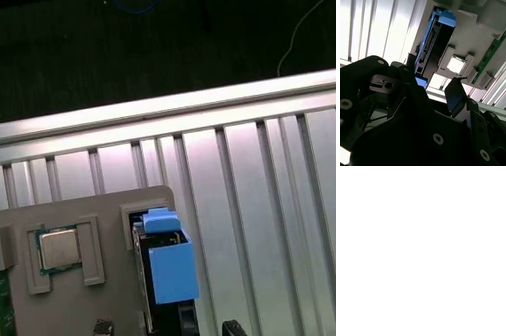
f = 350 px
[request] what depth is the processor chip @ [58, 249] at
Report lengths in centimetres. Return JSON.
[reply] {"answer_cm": 29.1}
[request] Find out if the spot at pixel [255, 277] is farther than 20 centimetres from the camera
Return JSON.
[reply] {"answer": true}
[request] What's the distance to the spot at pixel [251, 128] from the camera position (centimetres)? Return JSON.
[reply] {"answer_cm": 33.6}
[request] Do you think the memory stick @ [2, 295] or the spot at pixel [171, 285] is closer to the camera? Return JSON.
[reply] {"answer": "spot at pixel [171, 285]"}
